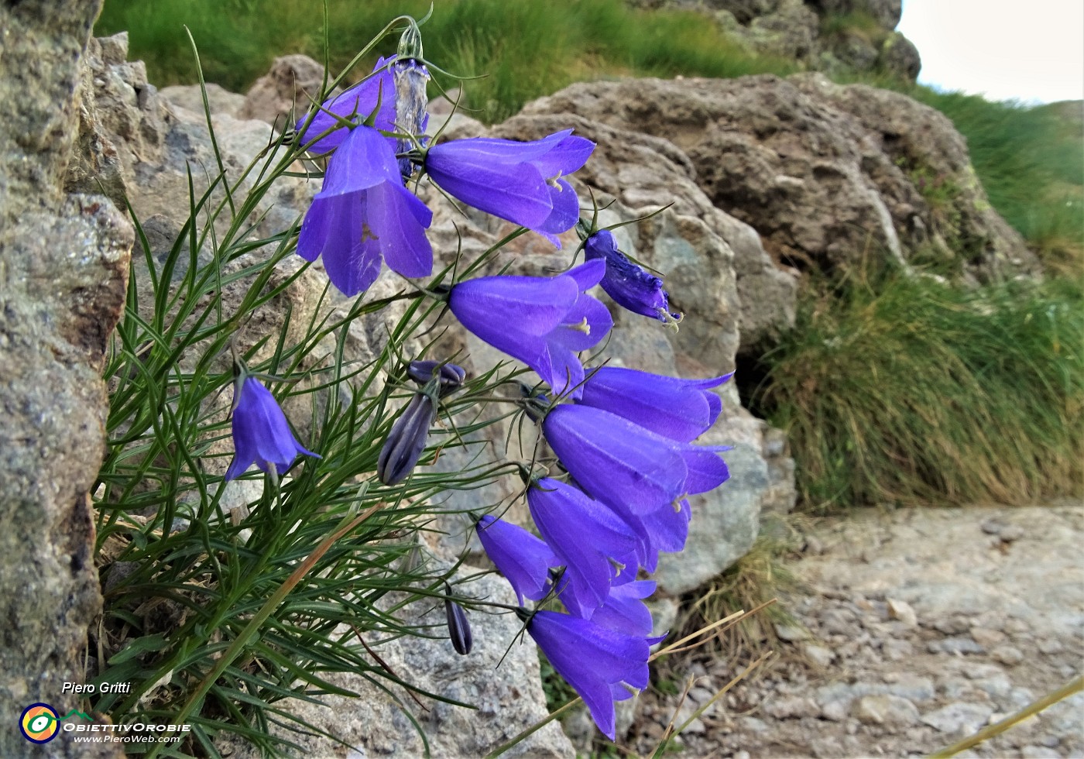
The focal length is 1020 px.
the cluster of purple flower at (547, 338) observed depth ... 167 mm.
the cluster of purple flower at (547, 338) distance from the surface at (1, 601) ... 86 mm.
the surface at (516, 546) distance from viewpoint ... 192 mm.
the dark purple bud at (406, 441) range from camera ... 142 mm.
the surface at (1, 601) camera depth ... 134 mm.
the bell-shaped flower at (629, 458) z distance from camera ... 156 mm.
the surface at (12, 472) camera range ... 133 mm.
